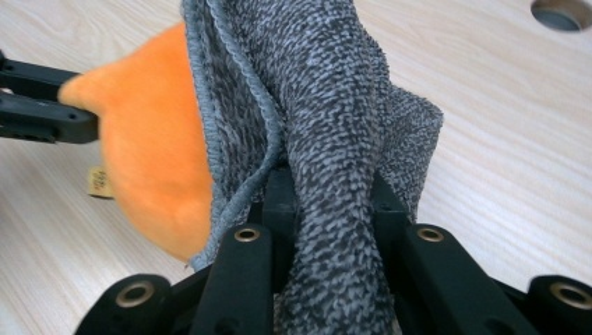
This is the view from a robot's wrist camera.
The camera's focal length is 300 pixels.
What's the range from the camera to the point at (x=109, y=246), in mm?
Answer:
About 204 millimetres.
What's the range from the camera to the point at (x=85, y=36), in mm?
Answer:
About 300 millimetres.
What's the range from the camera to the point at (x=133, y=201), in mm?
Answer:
About 137 millimetres.
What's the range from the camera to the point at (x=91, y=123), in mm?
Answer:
About 148 millimetres.
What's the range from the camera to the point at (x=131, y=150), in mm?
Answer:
About 138 millimetres.
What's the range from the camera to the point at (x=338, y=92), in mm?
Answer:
About 81 millimetres.
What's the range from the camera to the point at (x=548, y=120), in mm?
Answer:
About 222 millimetres.
